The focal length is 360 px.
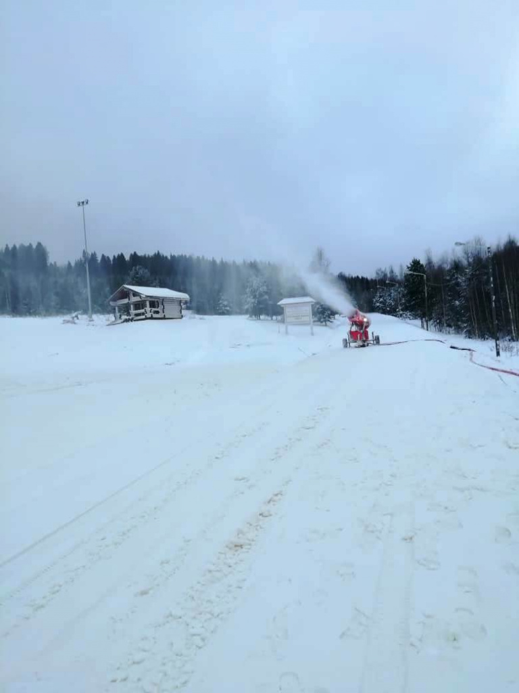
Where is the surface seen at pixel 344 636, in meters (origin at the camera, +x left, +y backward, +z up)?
(-0.58, -2.50, -1.99)

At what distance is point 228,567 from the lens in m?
3.31

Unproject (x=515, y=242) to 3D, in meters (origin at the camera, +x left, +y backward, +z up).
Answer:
(-36.98, -52.72, 15.00)

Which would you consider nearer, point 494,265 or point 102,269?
point 494,265

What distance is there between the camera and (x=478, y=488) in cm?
418

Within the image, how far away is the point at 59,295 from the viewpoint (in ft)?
156

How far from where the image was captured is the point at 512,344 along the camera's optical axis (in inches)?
1144

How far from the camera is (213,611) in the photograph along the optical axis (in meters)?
2.85

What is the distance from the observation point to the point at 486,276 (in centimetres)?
3722

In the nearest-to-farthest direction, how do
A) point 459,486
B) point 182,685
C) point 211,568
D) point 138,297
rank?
point 182,685 < point 211,568 < point 459,486 < point 138,297

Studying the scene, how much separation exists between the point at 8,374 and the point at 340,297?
26357 millimetres

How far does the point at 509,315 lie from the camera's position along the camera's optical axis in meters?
33.4

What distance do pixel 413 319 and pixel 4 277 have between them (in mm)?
60159

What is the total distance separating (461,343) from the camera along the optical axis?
1265 inches

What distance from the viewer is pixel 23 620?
114 inches

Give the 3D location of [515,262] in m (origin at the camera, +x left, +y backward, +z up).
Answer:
(-25.47, -36.31, 8.38)

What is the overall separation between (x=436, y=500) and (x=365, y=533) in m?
1.02

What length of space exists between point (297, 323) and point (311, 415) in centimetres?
2549

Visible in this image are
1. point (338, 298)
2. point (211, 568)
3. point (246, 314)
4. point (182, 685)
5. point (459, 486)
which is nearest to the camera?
point (182, 685)

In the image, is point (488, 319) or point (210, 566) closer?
point (210, 566)

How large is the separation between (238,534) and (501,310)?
37.1m

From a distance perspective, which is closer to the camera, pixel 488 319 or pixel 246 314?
pixel 488 319

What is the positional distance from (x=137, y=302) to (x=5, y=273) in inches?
679
